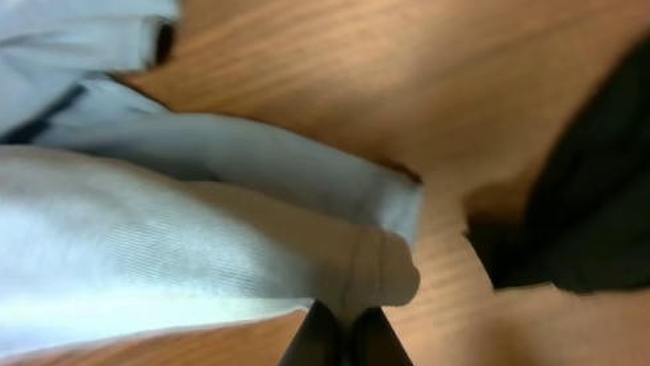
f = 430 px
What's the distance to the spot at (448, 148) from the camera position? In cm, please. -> 25.6
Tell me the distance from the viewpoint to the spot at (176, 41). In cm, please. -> 26.8
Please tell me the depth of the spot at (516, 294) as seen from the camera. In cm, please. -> 27.9
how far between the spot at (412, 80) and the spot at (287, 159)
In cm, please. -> 9.2
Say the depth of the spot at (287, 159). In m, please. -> 0.274
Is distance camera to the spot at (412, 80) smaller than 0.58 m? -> yes
